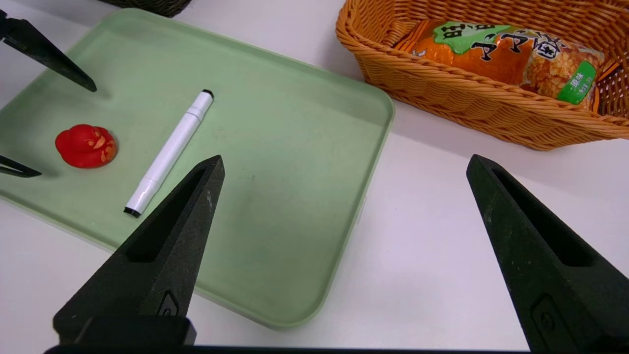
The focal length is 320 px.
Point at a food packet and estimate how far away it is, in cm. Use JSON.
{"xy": [525, 58], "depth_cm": 30.0}
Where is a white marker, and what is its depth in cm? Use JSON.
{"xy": [171, 150], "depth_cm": 31.2}
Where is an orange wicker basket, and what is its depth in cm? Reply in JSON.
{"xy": [529, 119], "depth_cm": 29.5}
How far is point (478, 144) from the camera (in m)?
0.348
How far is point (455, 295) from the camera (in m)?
0.275
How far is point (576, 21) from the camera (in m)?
0.357
